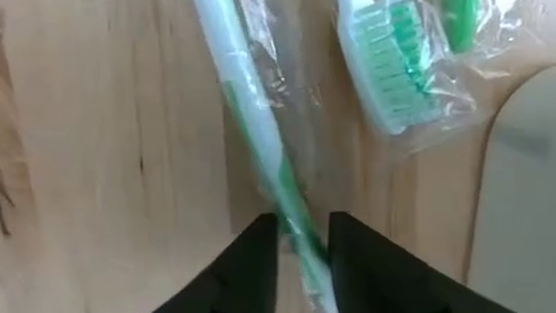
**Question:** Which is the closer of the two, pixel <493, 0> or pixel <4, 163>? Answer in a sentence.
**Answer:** Of pixel <4, 163> and pixel <493, 0>, the one nearer the lens is pixel <4, 163>.

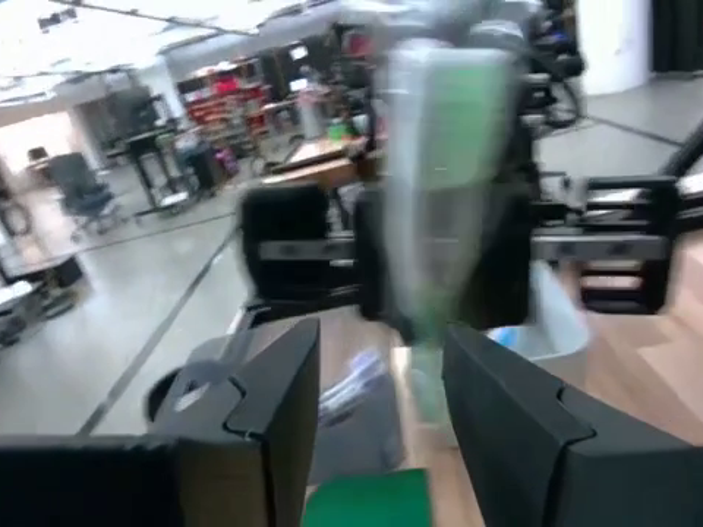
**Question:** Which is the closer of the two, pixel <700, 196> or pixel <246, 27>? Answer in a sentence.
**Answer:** Of pixel <246, 27> and pixel <700, 196>, the one nearer the lens is pixel <700, 196>.

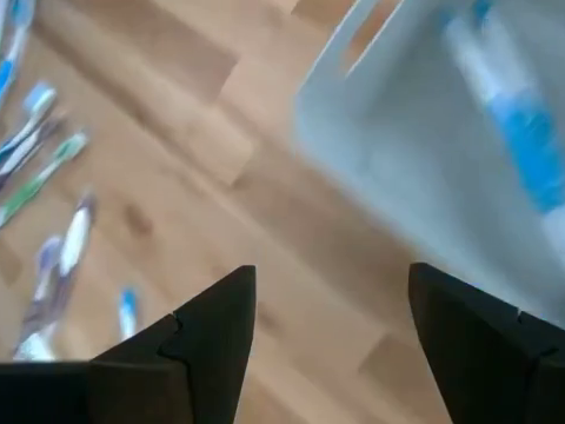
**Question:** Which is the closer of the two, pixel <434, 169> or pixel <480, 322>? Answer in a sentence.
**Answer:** Of pixel <480, 322> and pixel <434, 169>, the one nearer the lens is pixel <480, 322>.

